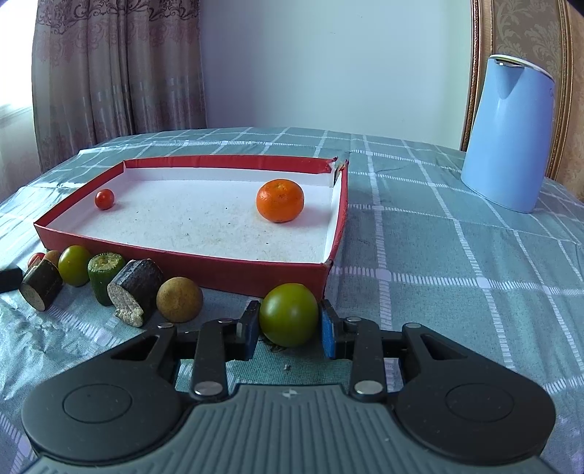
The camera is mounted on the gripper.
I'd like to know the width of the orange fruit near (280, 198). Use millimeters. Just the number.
44

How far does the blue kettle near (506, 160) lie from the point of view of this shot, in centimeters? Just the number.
29.1

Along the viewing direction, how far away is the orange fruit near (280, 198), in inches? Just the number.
9.5

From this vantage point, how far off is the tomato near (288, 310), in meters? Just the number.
0.122

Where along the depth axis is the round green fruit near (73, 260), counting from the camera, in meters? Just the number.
0.172

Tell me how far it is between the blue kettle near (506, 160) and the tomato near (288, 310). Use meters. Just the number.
0.389

